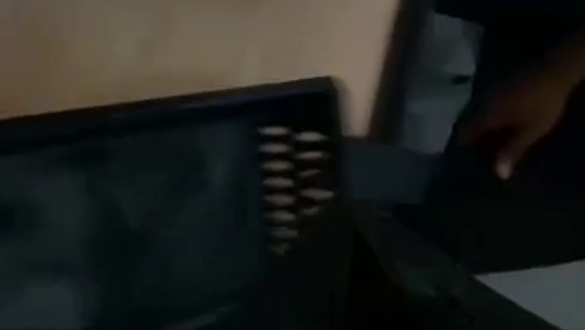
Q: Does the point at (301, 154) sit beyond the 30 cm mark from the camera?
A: No.
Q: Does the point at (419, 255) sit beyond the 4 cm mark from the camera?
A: Yes.
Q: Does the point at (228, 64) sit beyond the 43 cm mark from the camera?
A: No.
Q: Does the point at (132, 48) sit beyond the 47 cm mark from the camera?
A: No.
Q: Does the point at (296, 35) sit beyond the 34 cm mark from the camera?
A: No.
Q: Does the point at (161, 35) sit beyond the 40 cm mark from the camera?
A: No.
